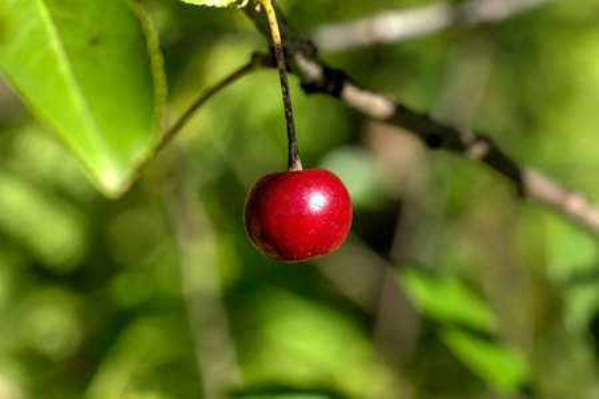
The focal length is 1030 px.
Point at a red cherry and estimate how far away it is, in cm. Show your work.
Position in the image: (298, 214)
Edges: (245, 222), (350, 205)
Apparent size = sqrt((350 - 245)^2 + (222 - 205)^2) = 106 px
Physical size ≈ 1.6 cm
Distance = focal length * physical size / apparent size = 1030 * 1.6 / 106 = 15.5 cm
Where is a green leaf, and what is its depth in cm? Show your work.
Position in the image: (446, 299)
Edges: (399, 275), (494, 325)
Apparent size = sqrt((494 - 399)^2 + (325 - 275)^2) = 107 px
Physical size ≈ 2.5 cm
Distance = focal length * physical size / apparent size = 1030 * 2.5 / 107 = 24.1 cm
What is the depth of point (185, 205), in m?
0.289
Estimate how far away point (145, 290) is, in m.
0.289
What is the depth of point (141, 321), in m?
0.288
